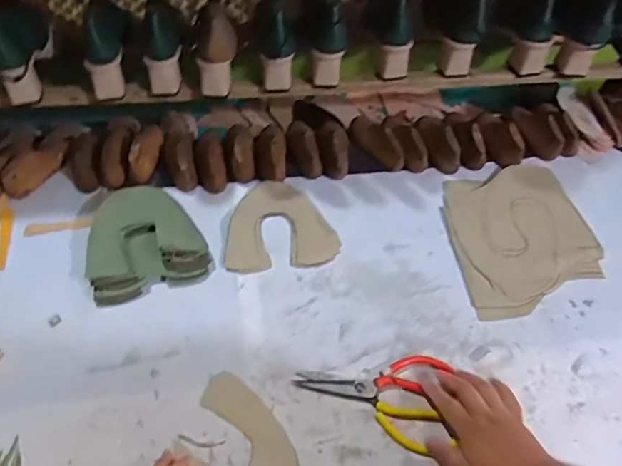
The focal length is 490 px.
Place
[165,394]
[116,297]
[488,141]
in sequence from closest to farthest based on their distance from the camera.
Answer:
1. [165,394]
2. [116,297]
3. [488,141]

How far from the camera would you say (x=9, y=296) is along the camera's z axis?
688 mm

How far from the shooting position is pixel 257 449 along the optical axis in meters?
0.58

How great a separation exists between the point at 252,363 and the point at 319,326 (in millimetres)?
107

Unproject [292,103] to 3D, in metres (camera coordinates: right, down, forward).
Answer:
(-0.044, -0.305, 1.157)

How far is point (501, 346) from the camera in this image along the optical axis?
679 mm

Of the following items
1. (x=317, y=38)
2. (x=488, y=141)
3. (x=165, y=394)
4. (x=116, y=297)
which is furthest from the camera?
(x=488, y=141)

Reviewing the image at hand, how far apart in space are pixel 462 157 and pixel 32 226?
73.1cm

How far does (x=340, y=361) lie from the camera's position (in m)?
0.66

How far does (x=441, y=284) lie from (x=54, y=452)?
1.831 feet

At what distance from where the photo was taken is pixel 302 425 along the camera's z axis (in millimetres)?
606

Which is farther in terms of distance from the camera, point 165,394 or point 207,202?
point 207,202

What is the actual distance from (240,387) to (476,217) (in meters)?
0.46

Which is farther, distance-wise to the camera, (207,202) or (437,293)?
(207,202)

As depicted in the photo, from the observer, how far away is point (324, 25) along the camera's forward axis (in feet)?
2.57

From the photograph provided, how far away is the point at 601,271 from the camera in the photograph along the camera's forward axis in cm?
76.1

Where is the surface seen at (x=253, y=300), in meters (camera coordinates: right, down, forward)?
(-0.084, 0.098, 0.711)

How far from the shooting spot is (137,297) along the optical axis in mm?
701

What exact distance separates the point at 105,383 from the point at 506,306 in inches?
22.01

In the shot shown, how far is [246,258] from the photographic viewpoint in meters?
0.75

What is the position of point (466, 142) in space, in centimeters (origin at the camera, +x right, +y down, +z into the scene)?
(26.7, -15.5, 86.3)

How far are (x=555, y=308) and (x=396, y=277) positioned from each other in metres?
0.22

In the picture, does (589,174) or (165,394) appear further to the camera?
(589,174)
